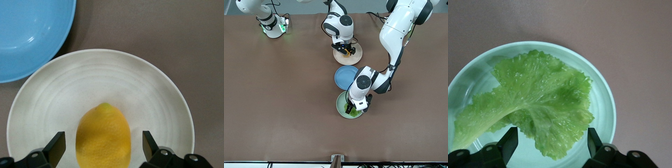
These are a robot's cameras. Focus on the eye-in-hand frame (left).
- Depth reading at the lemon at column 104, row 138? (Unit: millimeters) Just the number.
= 129
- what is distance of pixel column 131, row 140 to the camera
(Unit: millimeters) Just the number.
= 176
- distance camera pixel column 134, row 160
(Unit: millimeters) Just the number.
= 180
